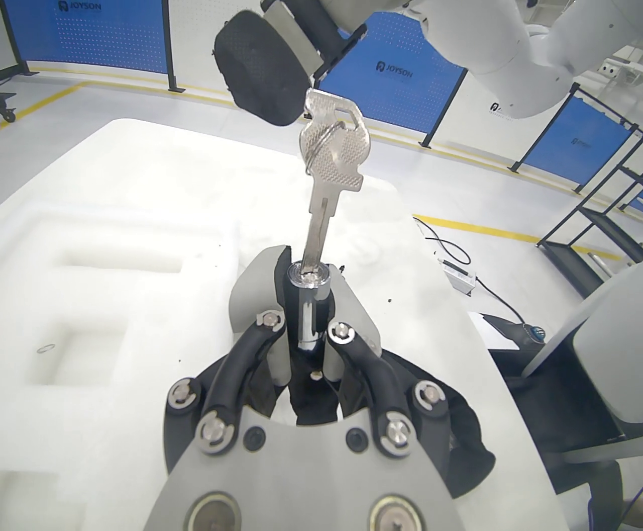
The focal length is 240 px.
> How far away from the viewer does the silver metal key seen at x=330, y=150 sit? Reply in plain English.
Close to 0.09 m.
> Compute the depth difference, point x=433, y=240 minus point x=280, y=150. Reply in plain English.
Just about -0.38 m.
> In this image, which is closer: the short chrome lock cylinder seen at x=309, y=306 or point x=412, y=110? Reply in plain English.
The short chrome lock cylinder seen at x=309, y=306.
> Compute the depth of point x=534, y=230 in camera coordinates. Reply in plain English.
2.06 m.
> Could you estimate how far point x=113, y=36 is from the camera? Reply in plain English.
The depth is 2.01 m.
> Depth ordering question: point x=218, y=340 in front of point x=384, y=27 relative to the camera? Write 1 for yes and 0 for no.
1
